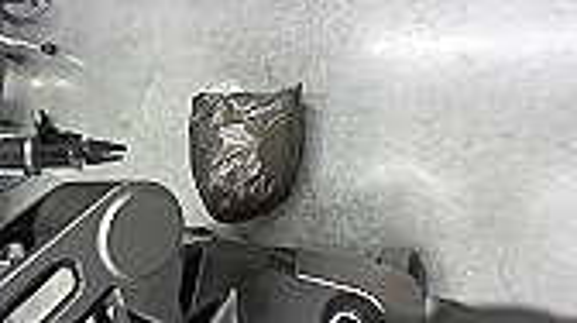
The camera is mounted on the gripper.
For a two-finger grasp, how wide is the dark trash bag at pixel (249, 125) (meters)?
Looks like 0.251 m.

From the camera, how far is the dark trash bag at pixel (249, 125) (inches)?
I'd estimate 27.1 in.

